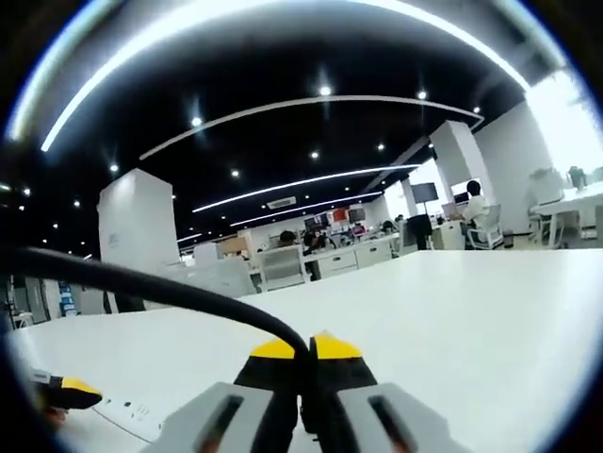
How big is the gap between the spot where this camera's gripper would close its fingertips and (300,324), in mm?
210

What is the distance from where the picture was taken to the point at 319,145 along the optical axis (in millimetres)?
3634

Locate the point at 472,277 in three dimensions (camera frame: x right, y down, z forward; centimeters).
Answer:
(30.6, 7.1, 26.1)

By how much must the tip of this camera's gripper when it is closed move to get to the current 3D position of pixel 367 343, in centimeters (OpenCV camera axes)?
(6.3, 6.6, 7.4)

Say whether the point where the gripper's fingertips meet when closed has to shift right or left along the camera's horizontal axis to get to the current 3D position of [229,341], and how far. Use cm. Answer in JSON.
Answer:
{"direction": "left", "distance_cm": 13.8}

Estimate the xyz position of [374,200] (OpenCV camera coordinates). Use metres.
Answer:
(1.813, -0.994, 4.865)

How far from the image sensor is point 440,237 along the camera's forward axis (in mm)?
2065

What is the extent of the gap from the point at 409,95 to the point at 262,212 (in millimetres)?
3908

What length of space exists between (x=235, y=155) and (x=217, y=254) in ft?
7.134

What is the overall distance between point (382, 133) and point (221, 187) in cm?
371.0

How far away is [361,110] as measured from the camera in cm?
272.8

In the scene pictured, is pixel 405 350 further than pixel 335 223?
No

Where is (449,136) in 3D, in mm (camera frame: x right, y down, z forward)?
(2680, -1891, 2567)

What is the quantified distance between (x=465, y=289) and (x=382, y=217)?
495.2 cm

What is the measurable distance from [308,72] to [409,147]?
3.446 metres

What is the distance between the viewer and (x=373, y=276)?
52.2cm

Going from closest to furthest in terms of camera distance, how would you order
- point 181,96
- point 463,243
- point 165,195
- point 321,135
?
point 181,96
point 463,243
point 165,195
point 321,135

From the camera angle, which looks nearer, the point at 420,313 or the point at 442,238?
the point at 420,313

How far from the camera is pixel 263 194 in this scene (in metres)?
4.524

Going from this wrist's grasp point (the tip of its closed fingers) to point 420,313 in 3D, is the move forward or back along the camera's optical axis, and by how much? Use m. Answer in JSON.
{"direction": "forward", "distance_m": 0.099}

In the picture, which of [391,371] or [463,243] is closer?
[391,371]

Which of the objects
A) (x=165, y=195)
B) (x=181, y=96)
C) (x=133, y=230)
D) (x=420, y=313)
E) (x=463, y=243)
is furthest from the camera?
(x=165, y=195)

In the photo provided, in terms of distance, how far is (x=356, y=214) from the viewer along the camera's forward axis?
454.6 cm

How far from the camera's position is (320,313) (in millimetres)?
349

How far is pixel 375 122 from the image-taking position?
3.056 metres

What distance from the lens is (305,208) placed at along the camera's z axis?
181.38 inches

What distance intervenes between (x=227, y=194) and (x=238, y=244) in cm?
241.5
